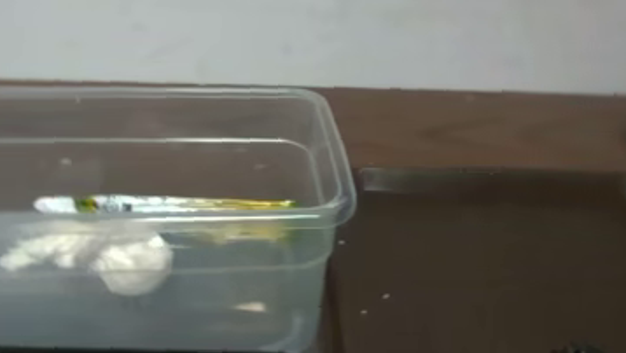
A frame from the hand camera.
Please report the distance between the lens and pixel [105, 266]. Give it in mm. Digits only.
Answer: 240
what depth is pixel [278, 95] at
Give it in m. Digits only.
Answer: 0.342
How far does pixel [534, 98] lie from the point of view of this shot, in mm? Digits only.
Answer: 633
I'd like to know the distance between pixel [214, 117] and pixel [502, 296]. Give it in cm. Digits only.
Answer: 20.9
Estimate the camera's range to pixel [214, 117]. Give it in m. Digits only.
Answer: 0.348
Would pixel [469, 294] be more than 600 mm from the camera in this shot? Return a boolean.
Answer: False
